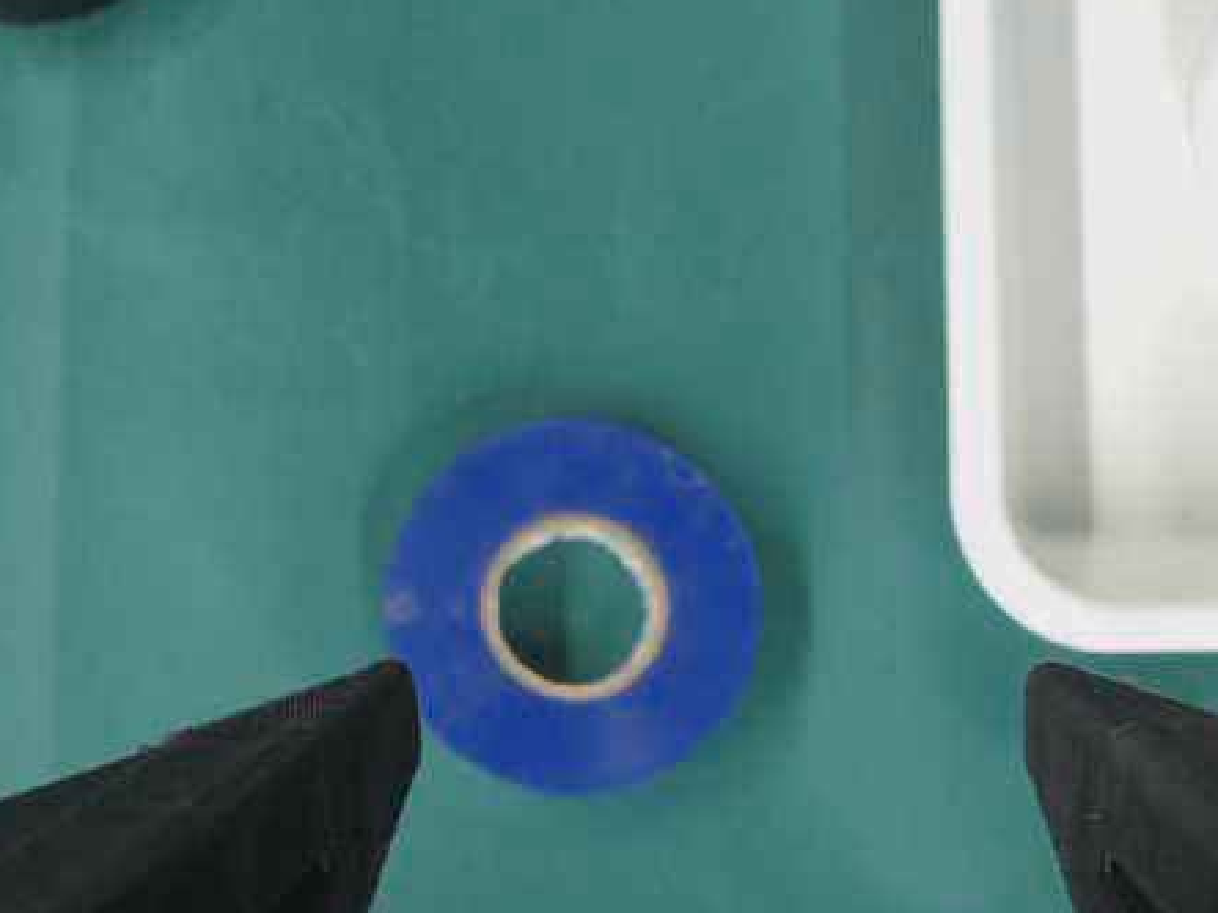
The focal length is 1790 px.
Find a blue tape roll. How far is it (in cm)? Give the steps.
Location: (573, 477)
Endpoints: (498, 441), (655, 771)
Size in the image = √((655 - 498)² + (771 - 441)²) = 365 px
Physical size ≈ 7.3 cm
Depth = focal length × physical size / size in the image = 1790 × 7.3 / 365 = 35.8 cm
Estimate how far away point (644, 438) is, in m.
0.359
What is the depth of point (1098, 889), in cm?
13.7
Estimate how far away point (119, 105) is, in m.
0.359
